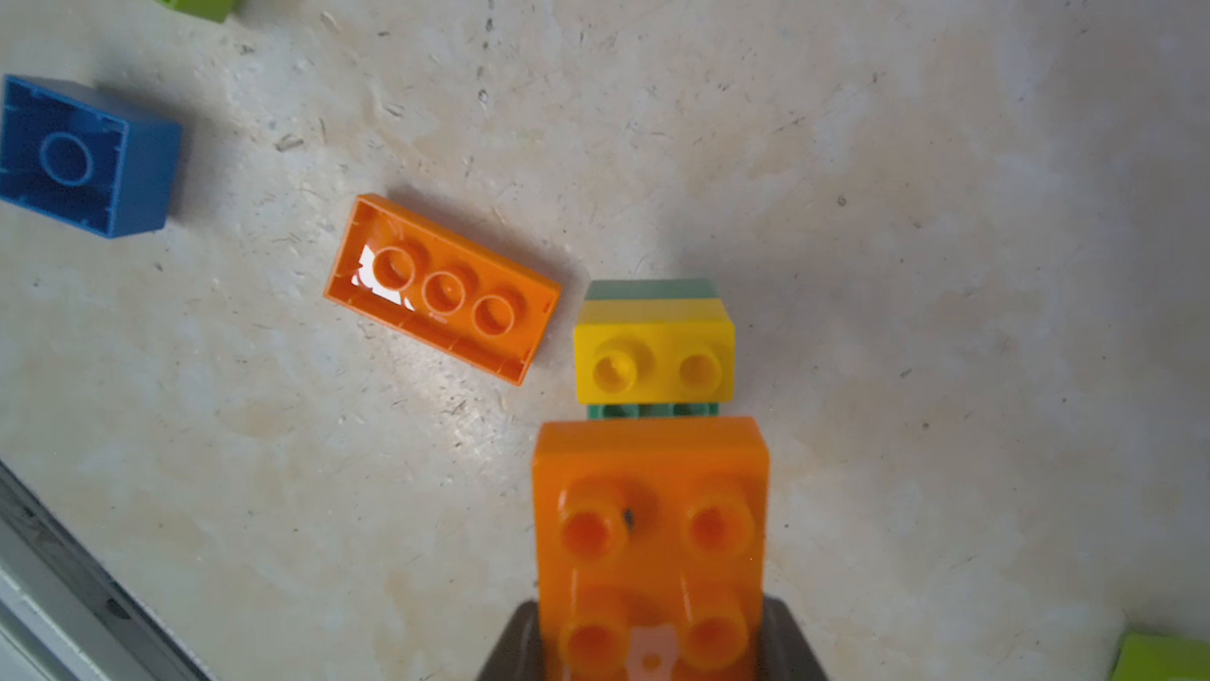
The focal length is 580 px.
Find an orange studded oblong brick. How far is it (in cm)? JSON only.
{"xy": [652, 494], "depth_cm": 7.3}
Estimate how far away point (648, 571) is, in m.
0.075
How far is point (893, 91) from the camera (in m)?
0.177
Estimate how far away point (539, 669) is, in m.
0.079
